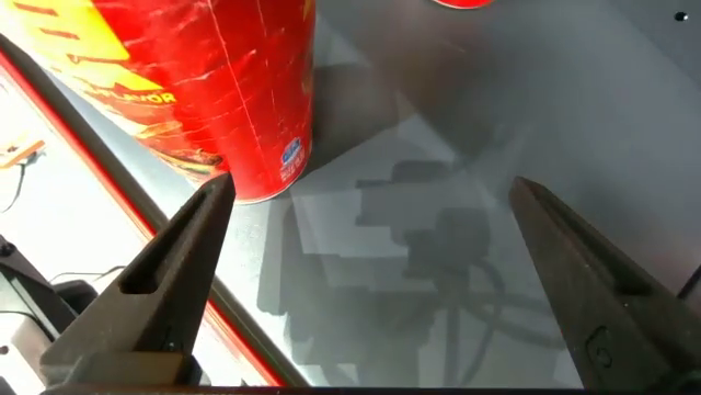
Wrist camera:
1. Say how far the red can near (219, 99) is from the spot at (459, 335). In centimeters, please.
Just about 16 centimetres.
2. At what distance from the camera does the spot at (287, 94) appear (centimeters)?
Maybe 11 centimetres.
3. From the camera's point of view, which is nearer: the spot at (627, 183) or the red can near (219, 99)?
The red can near (219, 99), by the look of it.
4. Let me know the depth of the spot at (459, 335). In centimeters, please.
It's about 18 centimetres away.
5. What is the range offset of the spot at (539, 101) behind the spot at (209, 246) (centimeters)?
Roughly 12 centimetres.
6. Which of these two is further from the camera: the spot at (289, 183), the spot at (216, 83)?
The spot at (289, 183) sits farther back.
